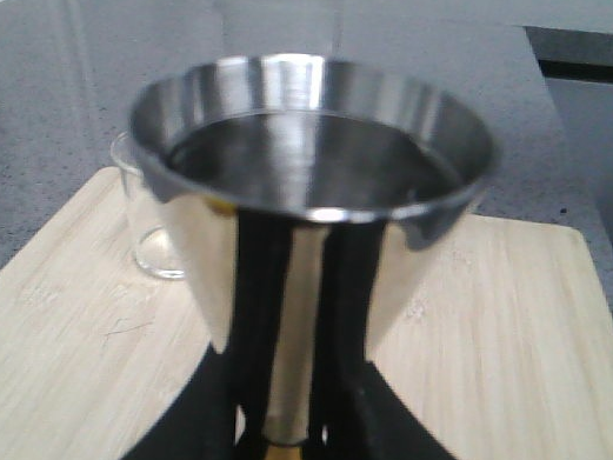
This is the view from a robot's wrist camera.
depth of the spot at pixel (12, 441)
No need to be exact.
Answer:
About 20 centimetres
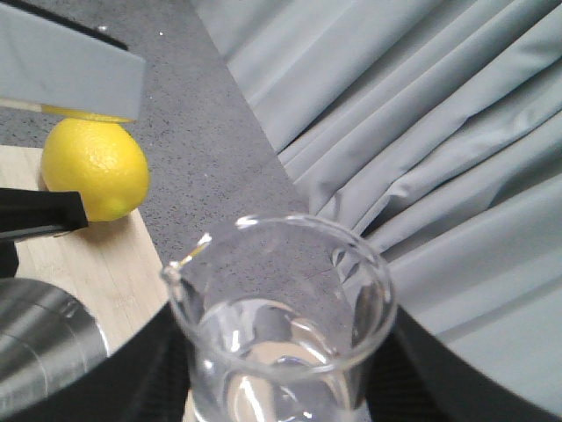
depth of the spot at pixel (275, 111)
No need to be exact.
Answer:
About 68 centimetres
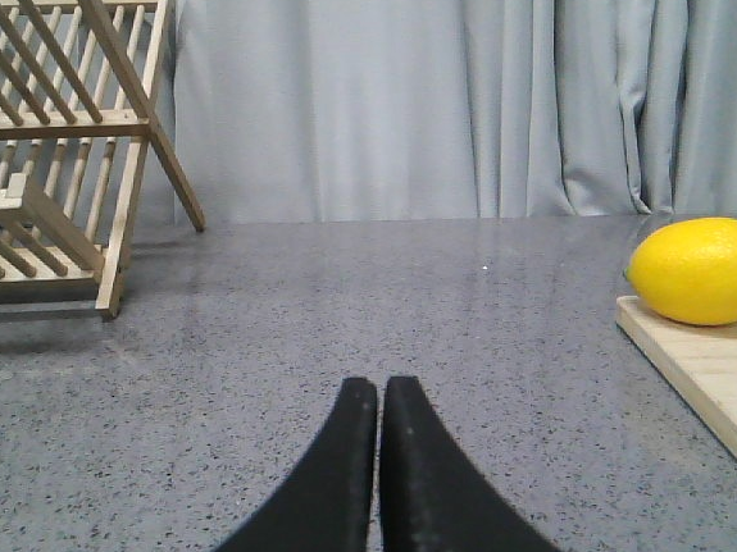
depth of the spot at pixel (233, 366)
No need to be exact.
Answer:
About 41 centimetres
